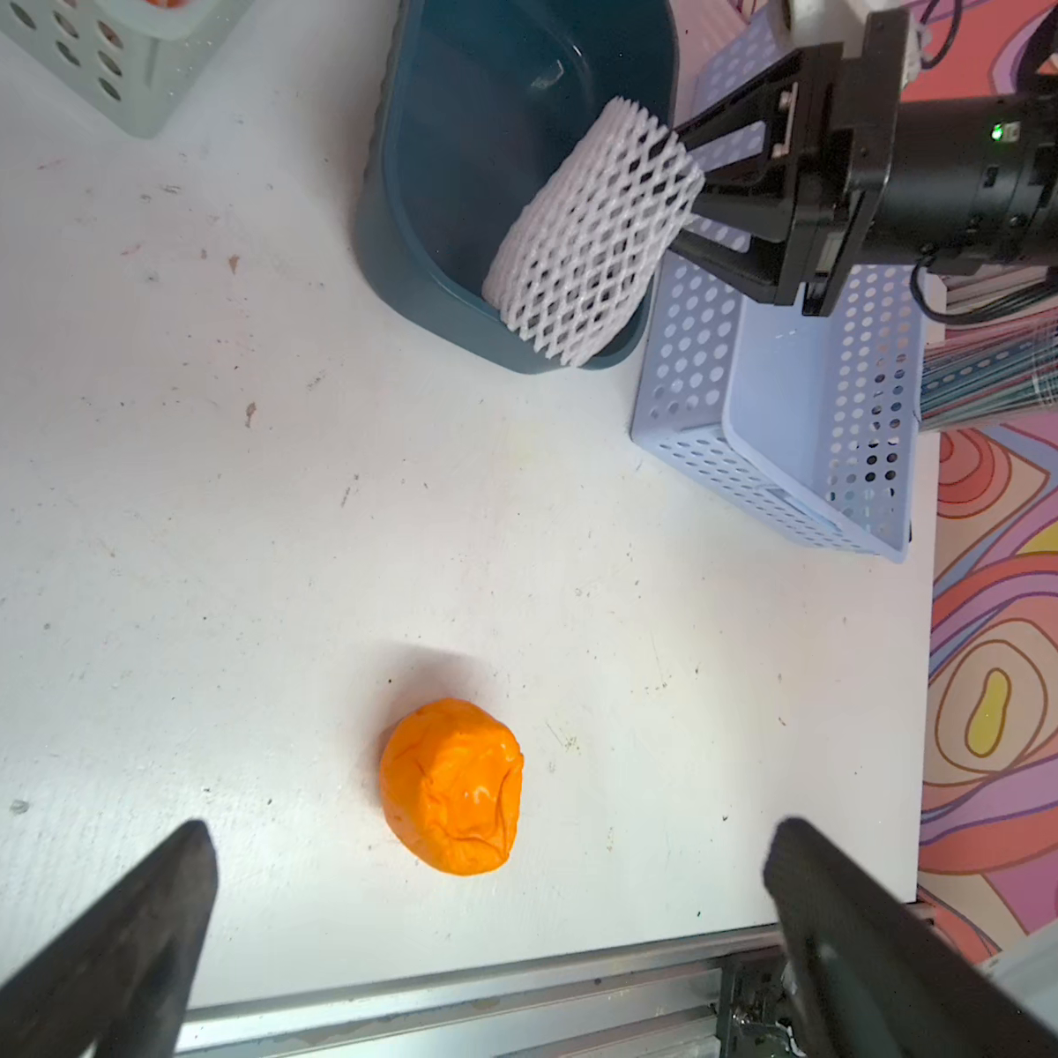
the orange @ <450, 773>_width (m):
0.066
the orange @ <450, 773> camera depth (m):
0.261
